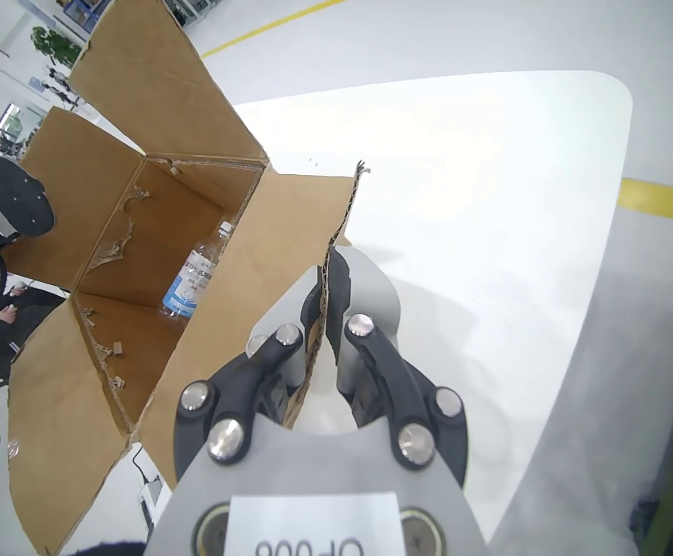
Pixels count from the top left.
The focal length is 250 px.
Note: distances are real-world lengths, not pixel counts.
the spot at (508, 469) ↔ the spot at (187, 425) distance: 9.7 inches.
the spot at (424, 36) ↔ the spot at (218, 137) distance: 62.0 inches.
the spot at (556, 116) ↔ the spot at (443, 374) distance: 11.4 inches.
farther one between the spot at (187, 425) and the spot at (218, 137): The spot at (218, 137).
